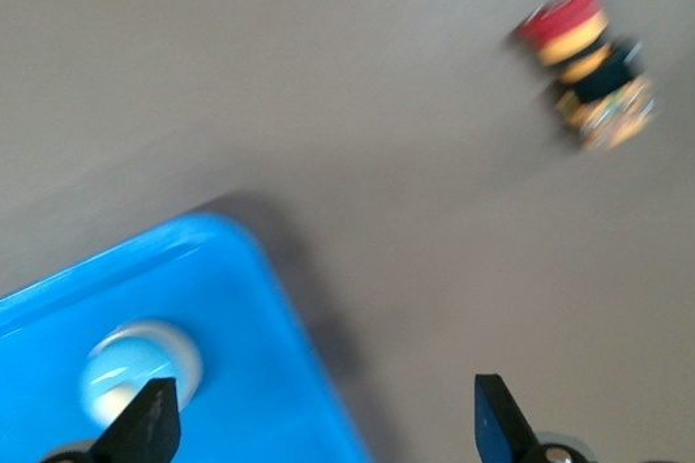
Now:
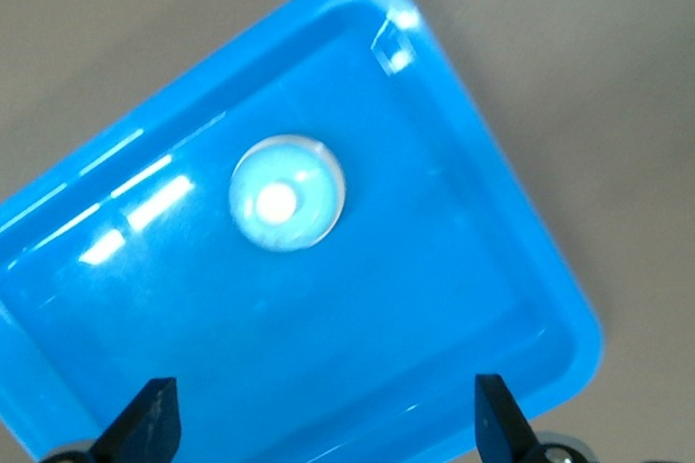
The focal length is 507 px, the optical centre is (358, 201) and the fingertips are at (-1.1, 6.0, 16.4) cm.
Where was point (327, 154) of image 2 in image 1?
[187, 337]
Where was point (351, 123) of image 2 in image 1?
[210, 314]
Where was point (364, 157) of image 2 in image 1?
[220, 342]
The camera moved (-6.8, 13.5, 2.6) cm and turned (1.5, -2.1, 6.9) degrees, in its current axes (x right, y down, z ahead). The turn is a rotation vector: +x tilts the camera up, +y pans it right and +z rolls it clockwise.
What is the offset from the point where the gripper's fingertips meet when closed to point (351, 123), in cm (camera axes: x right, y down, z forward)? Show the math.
Match in image 1: (210, 314)
Lens distortion: small
With the camera's turn undone = (210, 314) rotated by (-1.5, 2.1, -6.9) degrees = (244, 343)
Parallax in y = 343 - 123 = 220 px
Pixels from centre = 343 - 201 = 142 px
Depth = (focal length * move down - pixels from centre * move ahead) / parallax = (507 * 13.5 - 142 * 2.6) / 220 = (6844.5 - 369.2) / 220 = 6475.3 / 220 = 29.4 cm
Right of the camera = (x - centre x) * depth / focal length = (351 - 358) * 29.4 / 507 = -0.4 cm
Down from the camera = (y - centre y) * depth / focal length = (123 - 201) * 29.4 / 507 = -4.5 cm
From the fingertips = (right, down, depth) - fingertips = (-0.4, -4.5, 29.4) - (-1.1, 6.0, 16.4) = (0.7, -10.5, 13.0) cm
Between the fingers? no
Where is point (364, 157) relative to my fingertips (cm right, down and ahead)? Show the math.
Match in image 1: (220, 342)
Lens distortion: small
With the camera's turn undone = (220, 342) rotated by (-1.5, 2.1, -6.9) degrees = (257, 370)
Parallax in y = 370 - 157 = 213 px
Pixels from centre = 370 - 201 = 169 px
Depth = (focal length * move down - pixels from centre * move ahead) / parallax = (507 * 13.5 - 169 * 2.6) / 213 = (6844.5 - 439.4) / 213 = 6405.1 / 213 = 30.1 cm
Right of the camera = (x - centre x) * depth / focal length = (364 - 358) * 30.1 / 507 = 0.4 cm
Down from the camera = (y - centre y) * depth / focal length = (157 - 201) * 30.1 / 507 = -2.6 cm
From the fingertips = (right, down, depth) - fingertips = (0.4, -2.6, 30.1) - (-1.1, 6.0, 16.4) = (1.5, -8.6, 13.7) cm
Between the fingers? no
